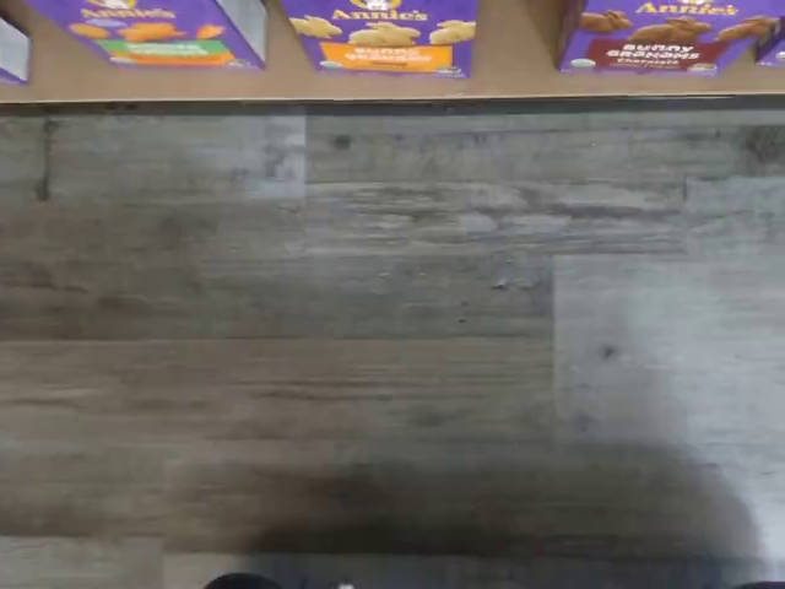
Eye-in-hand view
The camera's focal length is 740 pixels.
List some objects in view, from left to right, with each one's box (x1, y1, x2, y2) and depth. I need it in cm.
1. purple snack box: [0, 18, 31, 85], 66.7 cm
2. purple snack box: [27, 0, 267, 69], 58.2 cm
3. purple snack box: [282, 0, 478, 79], 56.4 cm
4. purple snack box: [559, 0, 773, 76], 55.6 cm

